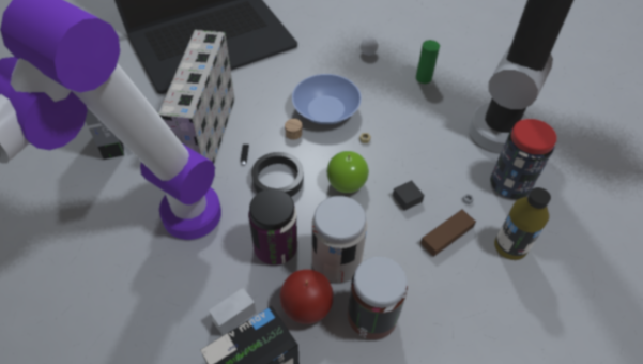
I want the one farther from the camera, the cylinder at (427, 61) or the bottle at (523, 225).
The cylinder.

Could you work out the distance between the cylinder at (427, 61) and the bottle at (523, 225)?
Approx. 43.5 cm.

Work out how far the surface at (100, 2) is from the camera's viewpoint.
Approx. 131.9 cm.

Measure the surface at (293, 44) to the surface at (263, 242), straight line.
Approx. 56.2 cm.

How long would a straight line from the surface at (222, 119) to the surface at (219, 331) be?
Approx. 41.5 cm.

So is the surface at (293, 44) further from the camera than 80 cm, would you say? True or false?
True.

Camera-to-surface at (158, 29) range?
Approx. 123.6 cm.

State how much farther from the camera the surface at (222, 119) is than the surface at (219, 331).
Approx. 22.3 cm.

